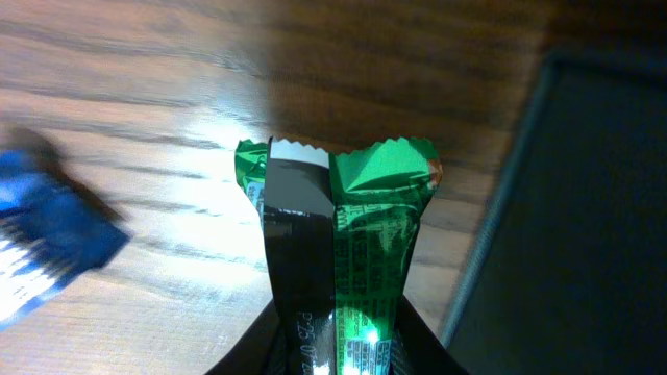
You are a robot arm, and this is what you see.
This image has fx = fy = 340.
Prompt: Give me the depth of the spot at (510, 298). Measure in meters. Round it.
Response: approx. 0.11 m

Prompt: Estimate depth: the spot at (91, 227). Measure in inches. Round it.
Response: approx. 4 in

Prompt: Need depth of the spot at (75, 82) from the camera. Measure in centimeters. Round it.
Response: approx. 8 cm

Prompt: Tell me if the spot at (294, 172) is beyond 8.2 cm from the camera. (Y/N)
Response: N

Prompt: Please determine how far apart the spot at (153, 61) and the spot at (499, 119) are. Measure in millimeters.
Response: approx. 86 mm

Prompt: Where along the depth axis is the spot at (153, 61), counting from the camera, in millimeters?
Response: approx. 80 mm

